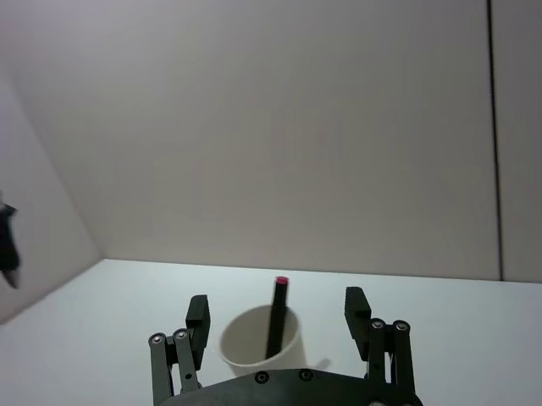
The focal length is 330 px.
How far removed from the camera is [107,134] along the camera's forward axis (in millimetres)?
691

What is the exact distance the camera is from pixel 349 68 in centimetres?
43.7

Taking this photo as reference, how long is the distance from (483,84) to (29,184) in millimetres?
957

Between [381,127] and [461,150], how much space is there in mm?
105

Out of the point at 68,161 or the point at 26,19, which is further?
the point at 68,161

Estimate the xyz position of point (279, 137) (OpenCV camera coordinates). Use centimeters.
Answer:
(1.6, -10.4, 52.8)

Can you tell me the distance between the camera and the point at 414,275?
0.539 meters

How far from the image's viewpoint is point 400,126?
1.459 ft

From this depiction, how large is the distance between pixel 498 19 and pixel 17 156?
0.978 meters

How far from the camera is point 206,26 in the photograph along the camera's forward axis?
49.3 cm

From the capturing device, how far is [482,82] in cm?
38.4

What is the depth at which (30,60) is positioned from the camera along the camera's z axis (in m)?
0.684

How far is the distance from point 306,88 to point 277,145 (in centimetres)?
10.4

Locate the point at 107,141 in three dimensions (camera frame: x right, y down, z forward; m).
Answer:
(-0.343, -0.131, 0.702)

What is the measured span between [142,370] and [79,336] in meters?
0.199

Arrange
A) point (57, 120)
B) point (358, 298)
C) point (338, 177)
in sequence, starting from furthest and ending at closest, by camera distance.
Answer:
1. point (57, 120)
2. point (338, 177)
3. point (358, 298)

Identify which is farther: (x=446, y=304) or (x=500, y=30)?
(x=446, y=304)

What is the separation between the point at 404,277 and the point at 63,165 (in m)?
0.800

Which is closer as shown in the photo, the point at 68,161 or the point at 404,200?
the point at 404,200

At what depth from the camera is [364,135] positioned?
1.545ft

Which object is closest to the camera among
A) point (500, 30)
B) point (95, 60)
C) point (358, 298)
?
point (358, 298)

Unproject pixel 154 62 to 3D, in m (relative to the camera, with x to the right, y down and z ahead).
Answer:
(-0.194, -0.239, 0.561)

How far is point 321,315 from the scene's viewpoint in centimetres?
50.4
